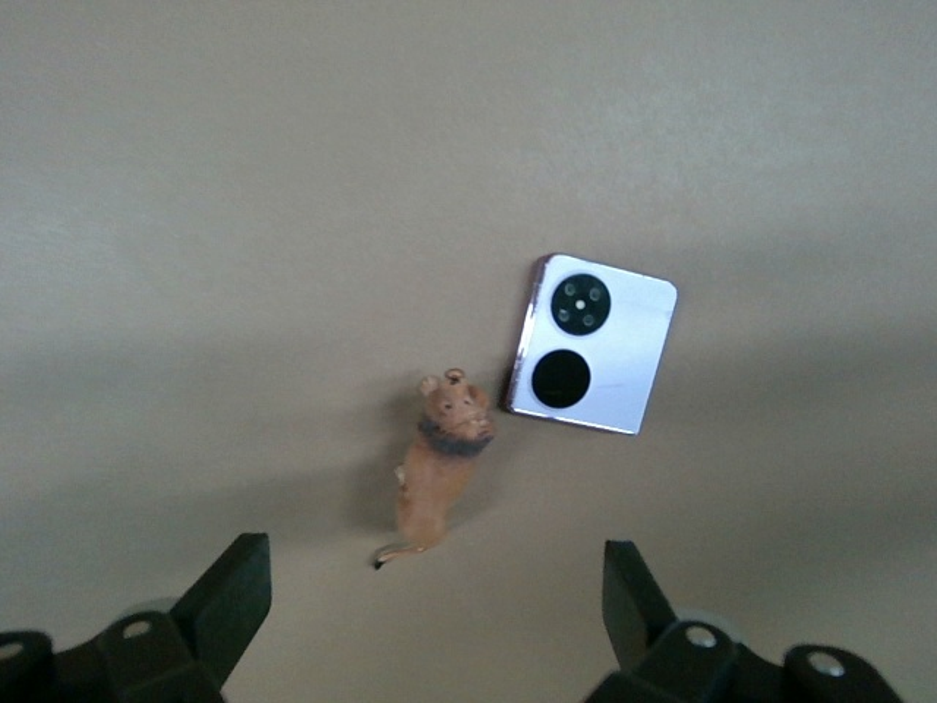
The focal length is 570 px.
Which way is the phone from the fingertips, left or right, and how far?
right: 7.3 centimeters

what's the forward distance to the phone from the fingertips along the gripper's axis
roughly 13.4 centimeters

wrist cam: the phone above or below the jaws' center line, how far
up: 6.9 centimeters

